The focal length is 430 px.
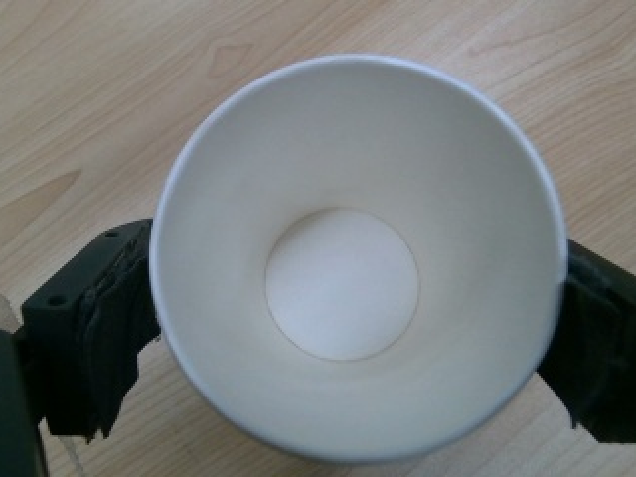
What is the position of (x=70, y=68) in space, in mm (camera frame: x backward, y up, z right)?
(-167, 69, -101)

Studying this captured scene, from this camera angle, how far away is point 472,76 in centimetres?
17.5

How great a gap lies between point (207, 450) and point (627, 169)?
0.603ft

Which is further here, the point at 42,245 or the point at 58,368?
the point at 42,245

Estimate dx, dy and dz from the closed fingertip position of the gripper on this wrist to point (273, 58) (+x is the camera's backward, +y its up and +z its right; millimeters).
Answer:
(-60, 74, -18)

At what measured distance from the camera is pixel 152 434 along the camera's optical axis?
0.474ft

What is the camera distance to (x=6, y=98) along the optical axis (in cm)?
16.3

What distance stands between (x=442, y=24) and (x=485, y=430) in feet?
0.51

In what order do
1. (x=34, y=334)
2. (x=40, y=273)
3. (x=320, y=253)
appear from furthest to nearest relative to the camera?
(x=40, y=273) → (x=320, y=253) → (x=34, y=334)

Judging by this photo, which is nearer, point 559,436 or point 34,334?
point 34,334

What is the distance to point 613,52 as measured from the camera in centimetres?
17.9

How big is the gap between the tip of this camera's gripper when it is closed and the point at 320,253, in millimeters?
19

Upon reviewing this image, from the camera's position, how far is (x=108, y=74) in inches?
6.58

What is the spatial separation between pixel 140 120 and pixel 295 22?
0.243ft

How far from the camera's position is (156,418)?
0.478ft

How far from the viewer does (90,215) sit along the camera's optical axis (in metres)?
0.16

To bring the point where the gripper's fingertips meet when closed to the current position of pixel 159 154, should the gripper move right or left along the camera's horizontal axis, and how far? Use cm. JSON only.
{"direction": "left", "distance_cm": 6.1}

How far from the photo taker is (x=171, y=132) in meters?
0.16

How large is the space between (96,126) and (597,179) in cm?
19.3

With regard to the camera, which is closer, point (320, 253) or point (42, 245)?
point (320, 253)

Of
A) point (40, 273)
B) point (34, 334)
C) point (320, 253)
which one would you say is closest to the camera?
point (34, 334)

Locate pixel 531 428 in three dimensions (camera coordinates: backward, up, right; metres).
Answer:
(-0.153, -0.065, 0.072)

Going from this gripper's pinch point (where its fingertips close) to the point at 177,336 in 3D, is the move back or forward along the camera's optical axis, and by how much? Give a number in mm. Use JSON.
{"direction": "back", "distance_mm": 45}

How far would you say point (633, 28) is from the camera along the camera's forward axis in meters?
0.18

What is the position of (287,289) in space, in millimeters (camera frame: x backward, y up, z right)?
(-129, -15, -9)

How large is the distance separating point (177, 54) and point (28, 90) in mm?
62

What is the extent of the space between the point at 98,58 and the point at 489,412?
0.600 ft
